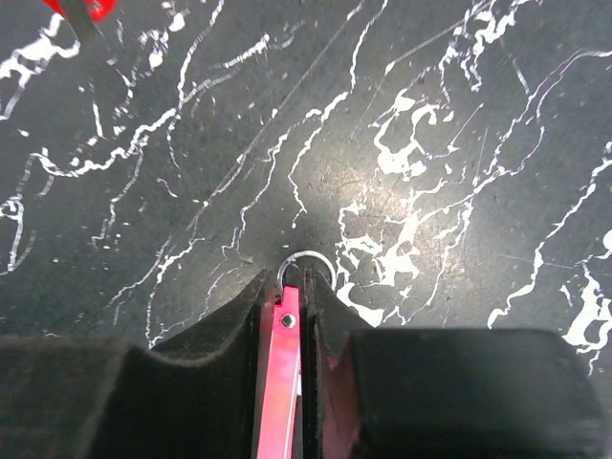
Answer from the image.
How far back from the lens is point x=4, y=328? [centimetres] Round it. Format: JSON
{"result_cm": 20}
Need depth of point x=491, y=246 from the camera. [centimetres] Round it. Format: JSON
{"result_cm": 19}
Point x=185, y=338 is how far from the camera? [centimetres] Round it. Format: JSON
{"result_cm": 8}
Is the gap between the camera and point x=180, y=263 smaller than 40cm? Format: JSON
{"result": true}
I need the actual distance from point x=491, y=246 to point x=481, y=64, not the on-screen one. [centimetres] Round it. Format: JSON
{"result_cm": 9}
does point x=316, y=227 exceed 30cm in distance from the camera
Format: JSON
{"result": false}
